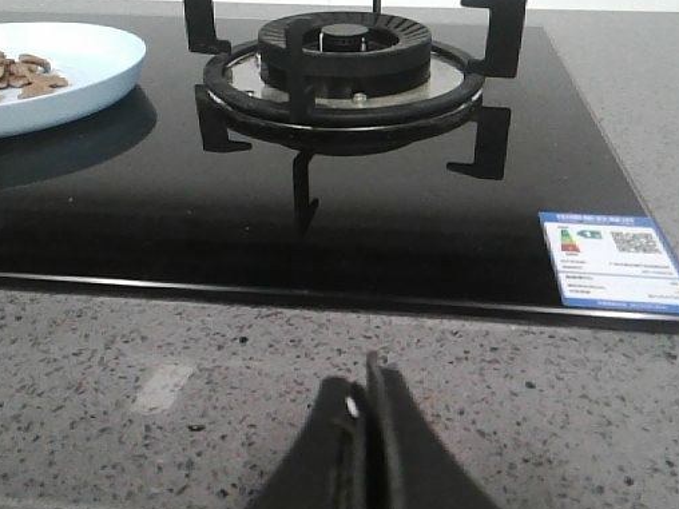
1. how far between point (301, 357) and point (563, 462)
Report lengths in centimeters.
About 8.3 cm
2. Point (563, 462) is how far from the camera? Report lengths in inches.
About 6.9 in
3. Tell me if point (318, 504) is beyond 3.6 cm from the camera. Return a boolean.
True
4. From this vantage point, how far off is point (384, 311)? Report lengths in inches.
About 9.0 in
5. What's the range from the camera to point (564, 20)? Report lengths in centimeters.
About 61.5 cm
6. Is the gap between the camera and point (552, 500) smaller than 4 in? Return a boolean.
False
